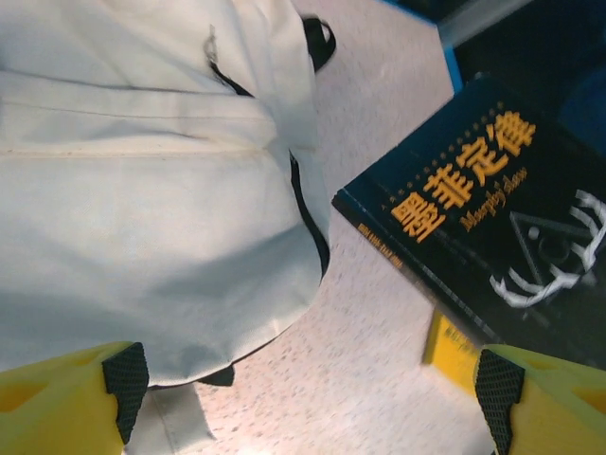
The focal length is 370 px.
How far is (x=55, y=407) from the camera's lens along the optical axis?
0.063 metres

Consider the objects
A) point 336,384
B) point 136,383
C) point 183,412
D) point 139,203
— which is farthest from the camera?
point 336,384

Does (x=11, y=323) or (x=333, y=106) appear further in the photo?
(x=333, y=106)

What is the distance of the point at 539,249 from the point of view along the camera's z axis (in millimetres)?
219

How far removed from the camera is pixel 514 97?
0.254 metres

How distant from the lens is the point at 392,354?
43.1 centimetres

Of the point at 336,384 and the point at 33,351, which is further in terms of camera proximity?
the point at 336,384

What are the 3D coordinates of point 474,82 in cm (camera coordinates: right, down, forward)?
(12.2, -10.2, 26.0)

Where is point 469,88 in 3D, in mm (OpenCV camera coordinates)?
(118, -98, 259)

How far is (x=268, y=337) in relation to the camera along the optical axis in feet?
0.822

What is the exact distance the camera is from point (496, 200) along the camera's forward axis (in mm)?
231

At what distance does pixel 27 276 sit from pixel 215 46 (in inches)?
8.84

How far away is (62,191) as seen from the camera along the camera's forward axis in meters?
0.235

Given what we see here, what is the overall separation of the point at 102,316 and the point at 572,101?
2.409ft

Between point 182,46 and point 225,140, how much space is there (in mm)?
83

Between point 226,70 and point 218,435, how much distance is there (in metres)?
0.304

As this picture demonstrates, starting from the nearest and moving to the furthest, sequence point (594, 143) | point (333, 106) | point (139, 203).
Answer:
point (139, 203), point (333, 106), point (594, 143)

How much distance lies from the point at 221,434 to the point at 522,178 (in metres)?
0.288

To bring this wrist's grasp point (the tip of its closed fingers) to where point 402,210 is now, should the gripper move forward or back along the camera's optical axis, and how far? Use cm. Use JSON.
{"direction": "forward", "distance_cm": 14.0}

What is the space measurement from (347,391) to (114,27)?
380 millimetres

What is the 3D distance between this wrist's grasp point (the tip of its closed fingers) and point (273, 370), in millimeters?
256

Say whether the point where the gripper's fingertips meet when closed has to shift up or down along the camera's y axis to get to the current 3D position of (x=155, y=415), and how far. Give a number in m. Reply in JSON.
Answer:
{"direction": "down", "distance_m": 0.080}

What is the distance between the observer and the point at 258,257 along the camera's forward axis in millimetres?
301

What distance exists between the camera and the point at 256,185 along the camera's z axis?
327 millimetres

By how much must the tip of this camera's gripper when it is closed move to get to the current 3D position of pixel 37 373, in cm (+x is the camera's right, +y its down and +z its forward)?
(-5.4, -0.5, -2.0)

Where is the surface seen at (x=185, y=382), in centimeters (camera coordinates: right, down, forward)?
(-6.6, 8.7, 20.6)
